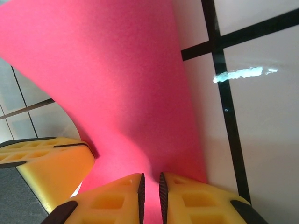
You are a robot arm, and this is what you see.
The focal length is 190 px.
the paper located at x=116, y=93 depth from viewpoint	96 millimeters.
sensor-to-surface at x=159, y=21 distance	70 millimeters.
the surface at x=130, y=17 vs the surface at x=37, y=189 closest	The surface at x=130, y=17.
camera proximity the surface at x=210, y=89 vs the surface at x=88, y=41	The surface at x=210, y=89.
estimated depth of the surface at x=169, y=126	85 millimeters.
